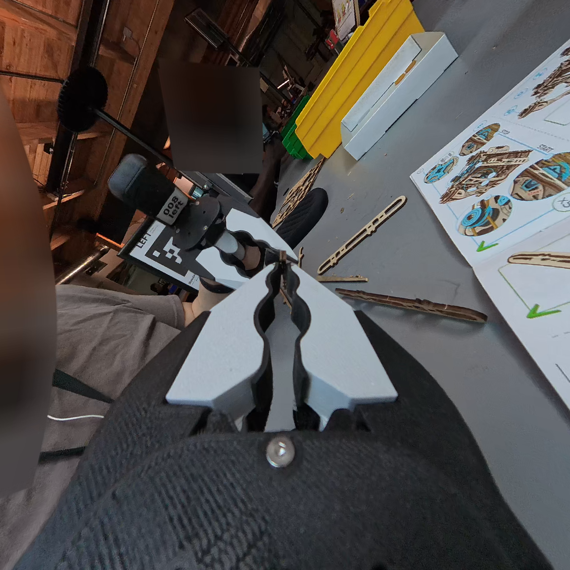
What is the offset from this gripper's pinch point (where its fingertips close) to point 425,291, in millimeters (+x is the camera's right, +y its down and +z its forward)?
(103, 18, 19)

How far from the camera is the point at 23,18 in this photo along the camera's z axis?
218.2cm

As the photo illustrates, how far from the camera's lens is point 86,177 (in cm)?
482.5

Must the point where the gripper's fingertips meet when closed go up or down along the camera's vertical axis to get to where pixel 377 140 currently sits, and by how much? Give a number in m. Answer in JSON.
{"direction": "up", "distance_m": 0.221}

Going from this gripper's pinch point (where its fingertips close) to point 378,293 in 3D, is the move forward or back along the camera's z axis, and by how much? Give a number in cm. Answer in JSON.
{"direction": "forward", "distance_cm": 5.6}

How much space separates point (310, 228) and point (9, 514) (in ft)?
1.52

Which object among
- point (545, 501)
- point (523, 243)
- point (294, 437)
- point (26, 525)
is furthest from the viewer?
point (26, 525)

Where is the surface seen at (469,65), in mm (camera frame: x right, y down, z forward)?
(214, -255, 277)

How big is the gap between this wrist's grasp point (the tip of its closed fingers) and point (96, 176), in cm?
639.8

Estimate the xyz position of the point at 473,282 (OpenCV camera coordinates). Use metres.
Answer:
(0.116, -0.002, 0.147)

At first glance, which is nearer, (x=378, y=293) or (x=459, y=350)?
(x=459, y=350)

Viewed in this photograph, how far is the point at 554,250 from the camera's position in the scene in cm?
11.5

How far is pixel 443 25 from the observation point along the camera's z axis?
16.15 inches

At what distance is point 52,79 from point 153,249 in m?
4.19

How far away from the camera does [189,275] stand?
91.9 centimetres

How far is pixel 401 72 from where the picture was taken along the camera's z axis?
456 millimetres

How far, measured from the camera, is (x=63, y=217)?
15.951 ft

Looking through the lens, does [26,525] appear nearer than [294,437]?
No

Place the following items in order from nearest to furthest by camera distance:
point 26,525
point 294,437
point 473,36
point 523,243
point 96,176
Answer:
1. point 294,437
2. point 523,243
3. point 26,525
4. point 473,36
5. point 96,176

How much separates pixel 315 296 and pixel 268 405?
19.7 centimetres

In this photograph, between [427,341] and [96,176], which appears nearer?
[427,341]

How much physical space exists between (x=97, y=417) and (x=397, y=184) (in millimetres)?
430

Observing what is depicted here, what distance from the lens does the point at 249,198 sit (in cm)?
83.5

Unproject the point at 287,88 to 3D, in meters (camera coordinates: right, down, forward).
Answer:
(0.044, -3.410, 4.147)

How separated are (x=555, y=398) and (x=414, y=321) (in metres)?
0.07

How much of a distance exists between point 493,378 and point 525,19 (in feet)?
1.18

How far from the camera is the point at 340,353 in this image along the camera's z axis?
77 mm
